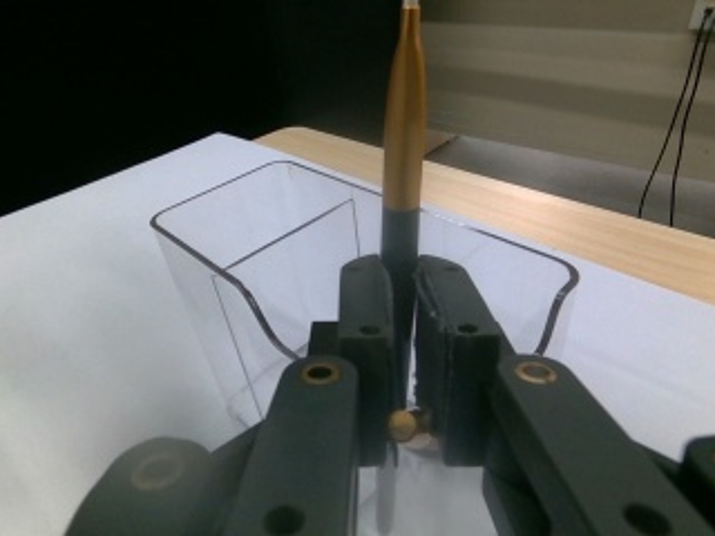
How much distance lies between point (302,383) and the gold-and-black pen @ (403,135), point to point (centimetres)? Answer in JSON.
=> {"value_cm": 5.1}
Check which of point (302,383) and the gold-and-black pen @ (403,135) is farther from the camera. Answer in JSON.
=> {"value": "gold-and-black pen @ (403,135)"}
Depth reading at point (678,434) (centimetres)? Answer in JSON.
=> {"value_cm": 19.0}
